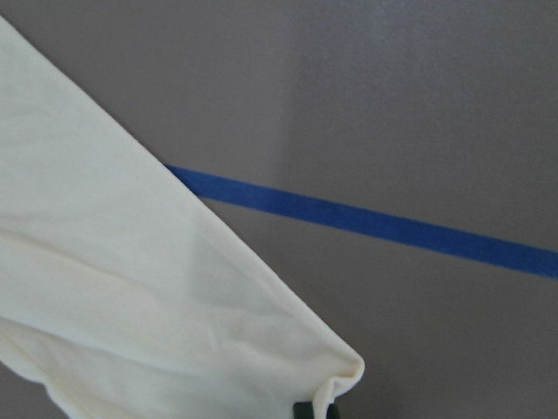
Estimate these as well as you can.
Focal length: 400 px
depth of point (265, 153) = 6.4 in
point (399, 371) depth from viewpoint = 6.2 in
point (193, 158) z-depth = 6.5 in
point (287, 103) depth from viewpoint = 6.3 in
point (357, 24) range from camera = 6.2 in
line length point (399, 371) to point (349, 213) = 2.6 in
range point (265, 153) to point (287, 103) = 0.8 in
